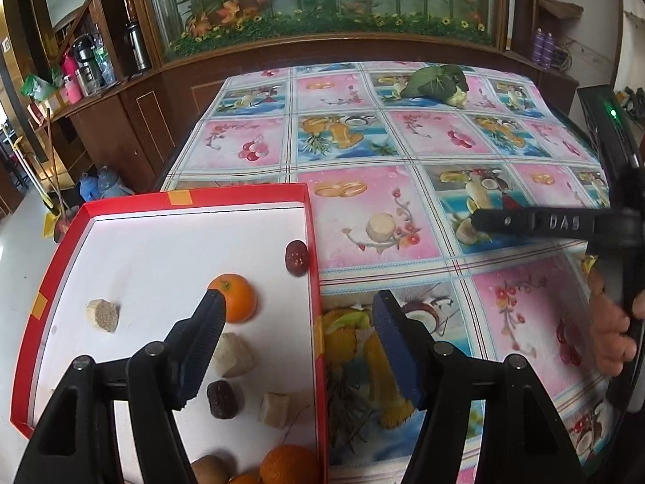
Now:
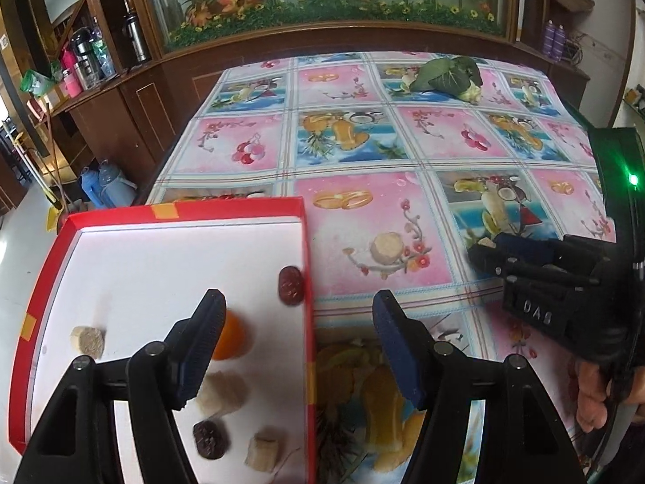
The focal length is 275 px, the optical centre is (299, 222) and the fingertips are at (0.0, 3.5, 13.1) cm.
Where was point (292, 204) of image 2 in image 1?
[297, 190]
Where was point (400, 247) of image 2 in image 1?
[392, 226]
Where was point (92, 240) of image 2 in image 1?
[106, 226]
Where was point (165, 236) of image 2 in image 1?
[179, 221]
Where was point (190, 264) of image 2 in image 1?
[203, 244]
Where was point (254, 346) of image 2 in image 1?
[264, 310]
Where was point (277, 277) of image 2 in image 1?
[284, 251]
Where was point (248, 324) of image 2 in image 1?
[258, 293]
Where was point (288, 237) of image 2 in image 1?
[293, 219]
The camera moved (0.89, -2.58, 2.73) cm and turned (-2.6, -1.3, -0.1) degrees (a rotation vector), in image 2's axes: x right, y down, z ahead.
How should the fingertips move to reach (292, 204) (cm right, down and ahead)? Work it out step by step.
In image 1: (297, 190)
Lens distortion: small
With the camera's turn undone = (297, 190) rotated by (2.6, 1.3, 0.1) degrees = (303, 177)
Shift in y = 177 - 204 = -27 px
Pixels from centre = 177 - 222 = -45 px
Depth = (focal length * move down - pixels from centre * move ahead) / shift = (275 * (-2.58) - (-45) * 2.73) / (-27) = (-709.5 - (-122.85)) / (-27) = -586.65 / (-27) = 21.7 cm
Right of the camera = (x - centre x) * depth / focal length = (292 - 299) * 21.7 / 275 = -0.6 cm
Down from the camera = (y - centre y) * depth / focal length = (204 - 222) * 21.7 / 275 = -1.4 cm
Offset = (right, down, depth) - fingertips = (-0.6, -1.4, 21.7) - (0.0, 3.5, 13.1) = (-0.6, -4.9, 8.6) cm
Between the fingers? no
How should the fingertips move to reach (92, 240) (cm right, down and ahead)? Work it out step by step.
In image 1: (106, 226)
Lens distortion: too large to triangulate
Estimated depth ≈ 23.5 cm
Right of the camera ≈ -22.4 cm
Down from the camera ≈ 2.0 cm
Offset = (right, down, depth) - fingertips = (-22.4, 2.0, 23.5) - (0.0, 3.5, 13.1) = (-22.4, -1.5, 10.4) cm
Between the fingers? no
